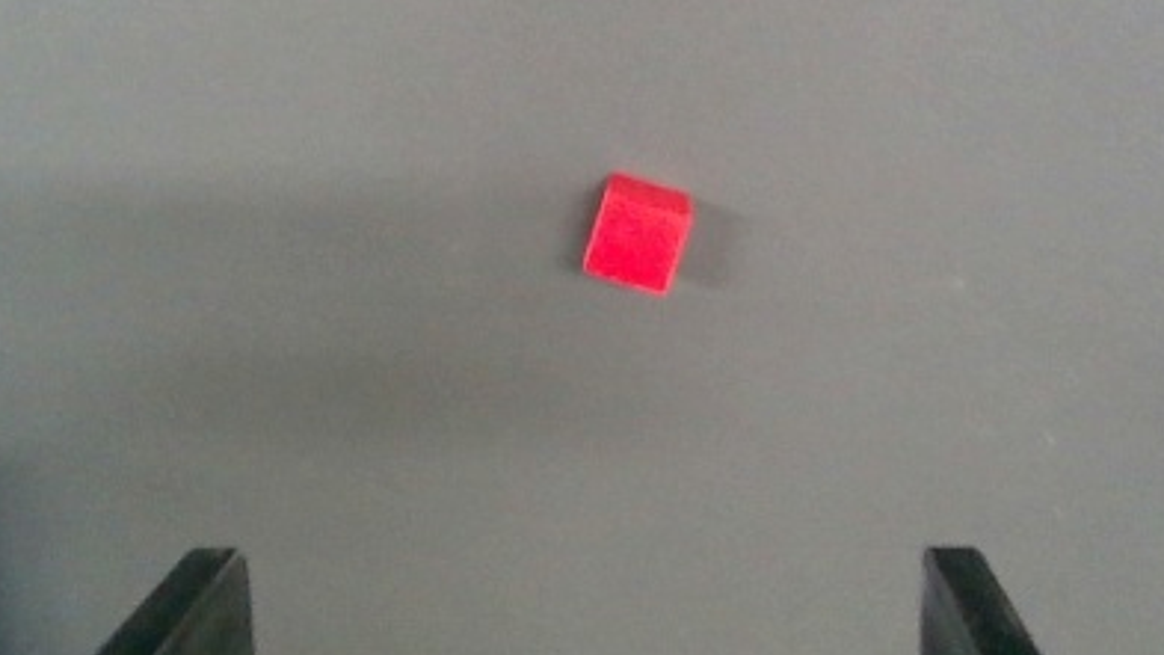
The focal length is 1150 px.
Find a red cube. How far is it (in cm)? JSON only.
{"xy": [641, 232], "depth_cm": 46.4}
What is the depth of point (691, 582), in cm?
54.0
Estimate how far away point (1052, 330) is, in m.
0.506
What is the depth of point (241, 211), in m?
0.503
